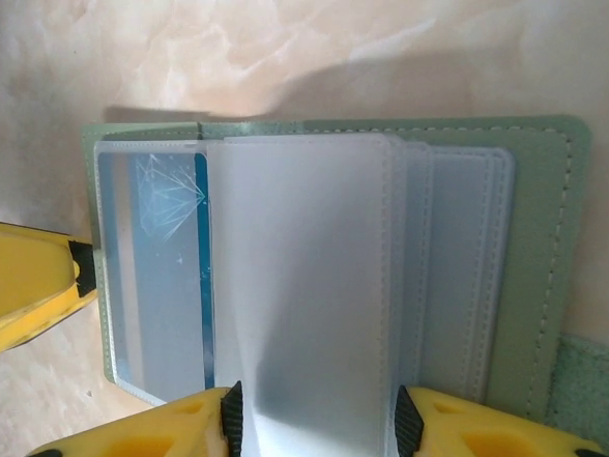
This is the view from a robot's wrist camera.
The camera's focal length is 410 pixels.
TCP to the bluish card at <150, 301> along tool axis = 0.049 m.
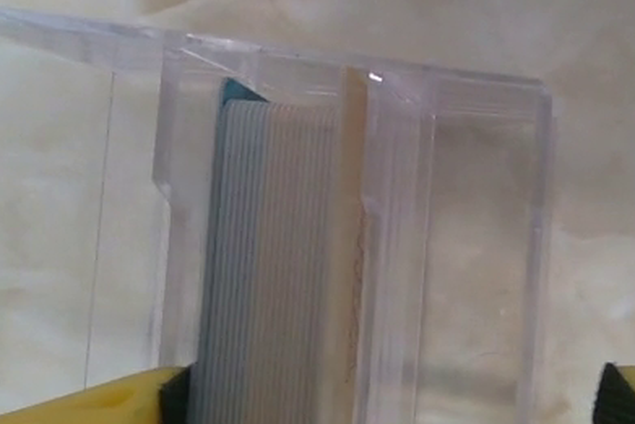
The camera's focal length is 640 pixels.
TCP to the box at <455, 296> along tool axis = 0.061 m.
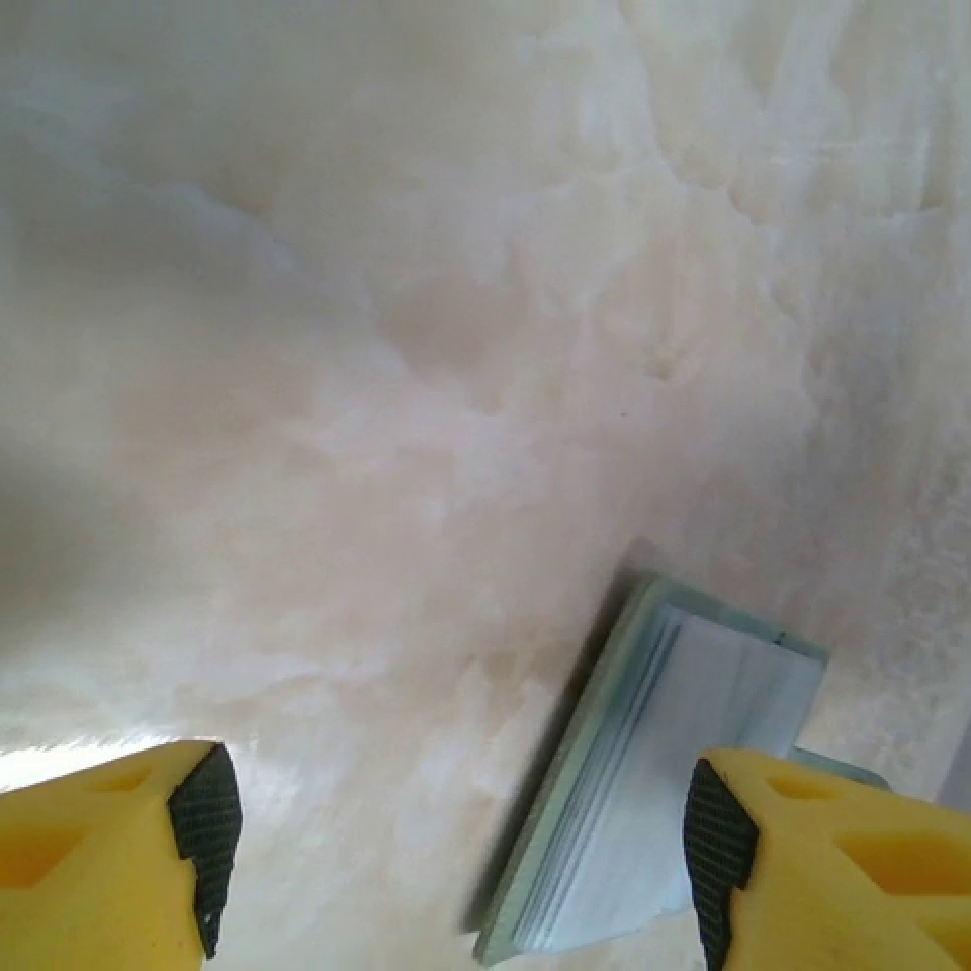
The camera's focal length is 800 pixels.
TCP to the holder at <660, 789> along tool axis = 0.092 m.
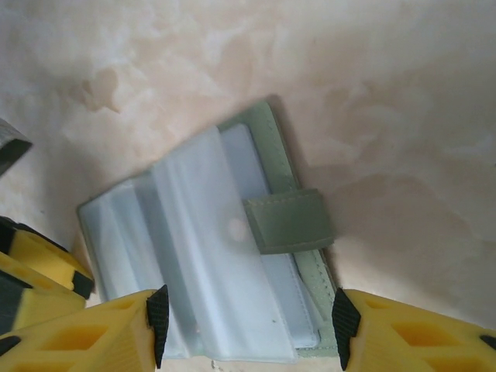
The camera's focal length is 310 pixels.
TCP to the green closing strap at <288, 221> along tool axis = 0.024 m.
